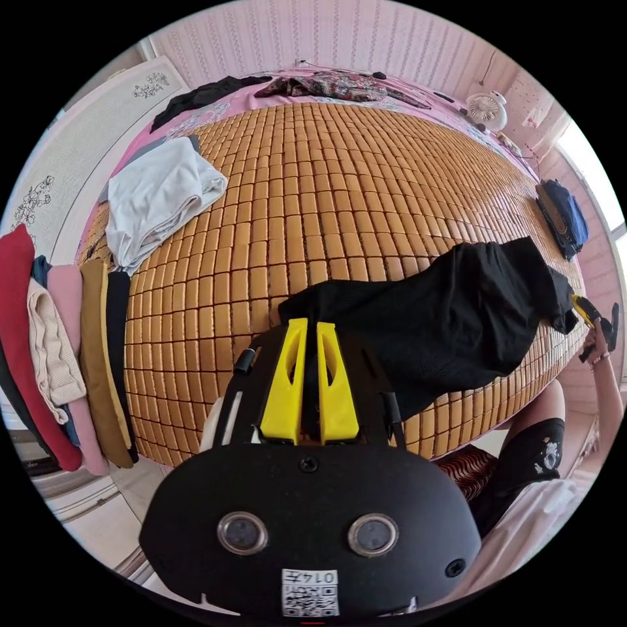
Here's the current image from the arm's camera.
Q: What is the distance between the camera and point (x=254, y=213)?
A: 21.5 centimeters.
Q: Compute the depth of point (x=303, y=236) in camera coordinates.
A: 21.1 centimeters.
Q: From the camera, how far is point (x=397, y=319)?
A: 18.1 centimeters.
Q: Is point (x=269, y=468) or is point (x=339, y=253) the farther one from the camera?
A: Point (x=339, y=253).
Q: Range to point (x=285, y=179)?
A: 22.3 centimeters.
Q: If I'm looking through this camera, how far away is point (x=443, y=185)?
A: 23.6 centimeters.
